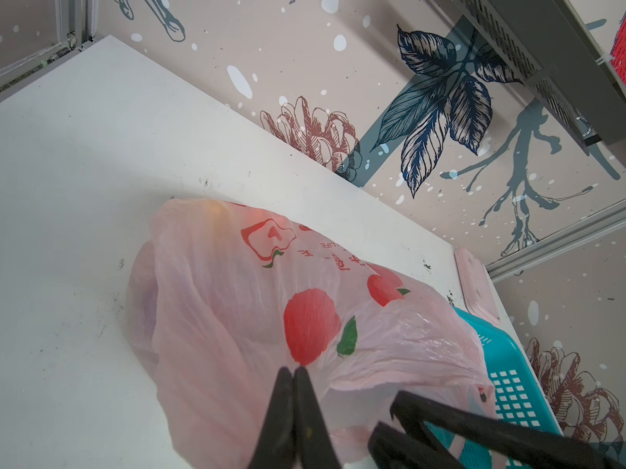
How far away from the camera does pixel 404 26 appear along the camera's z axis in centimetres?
46.2

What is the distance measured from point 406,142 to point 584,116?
277mm

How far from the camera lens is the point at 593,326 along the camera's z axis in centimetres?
70.7

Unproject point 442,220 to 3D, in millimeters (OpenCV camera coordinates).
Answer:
(367, -38, 792)

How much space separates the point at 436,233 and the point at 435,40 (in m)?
0.496

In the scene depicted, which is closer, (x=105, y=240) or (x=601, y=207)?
(x=105, y=240)

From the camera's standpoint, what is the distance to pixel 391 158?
646 mm

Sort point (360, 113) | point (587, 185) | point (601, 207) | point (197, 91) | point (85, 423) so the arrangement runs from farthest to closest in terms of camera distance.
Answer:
point (601, 207), point (587, 185), point (360, 113), point (197, 91), point (85, 423)

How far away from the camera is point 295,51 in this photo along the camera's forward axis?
0.478 metres

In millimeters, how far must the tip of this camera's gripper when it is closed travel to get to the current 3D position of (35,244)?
290

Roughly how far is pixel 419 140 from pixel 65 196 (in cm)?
63.8

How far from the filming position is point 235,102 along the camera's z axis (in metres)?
0.533

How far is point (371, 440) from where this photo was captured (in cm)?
13.5

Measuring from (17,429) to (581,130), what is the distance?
71.7 cm

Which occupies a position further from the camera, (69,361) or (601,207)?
(601,207)

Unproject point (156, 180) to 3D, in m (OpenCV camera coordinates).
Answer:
(-0.213, -0.069, 0.340)

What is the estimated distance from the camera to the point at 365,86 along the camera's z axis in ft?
1.735

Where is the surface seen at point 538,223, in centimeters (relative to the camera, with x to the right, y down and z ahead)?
(62.6, -2.9, 79.8)

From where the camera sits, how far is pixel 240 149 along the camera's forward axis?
18.80 inches

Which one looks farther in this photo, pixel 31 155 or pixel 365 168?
pixel 365 168

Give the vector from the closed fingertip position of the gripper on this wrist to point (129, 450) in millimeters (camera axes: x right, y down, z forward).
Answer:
(-139, 113, 109)

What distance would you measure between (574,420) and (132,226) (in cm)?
99.4

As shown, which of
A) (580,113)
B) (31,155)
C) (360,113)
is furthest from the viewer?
(360,113)

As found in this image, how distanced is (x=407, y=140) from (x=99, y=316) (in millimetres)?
623

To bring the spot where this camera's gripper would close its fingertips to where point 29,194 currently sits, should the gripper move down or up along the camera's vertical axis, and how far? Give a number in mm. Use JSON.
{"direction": "up", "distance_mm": 87}

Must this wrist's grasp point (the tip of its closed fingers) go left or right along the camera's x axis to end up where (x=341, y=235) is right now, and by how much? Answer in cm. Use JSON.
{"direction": "right", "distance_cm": 6.2}

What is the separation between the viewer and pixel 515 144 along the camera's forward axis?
0.630 meters
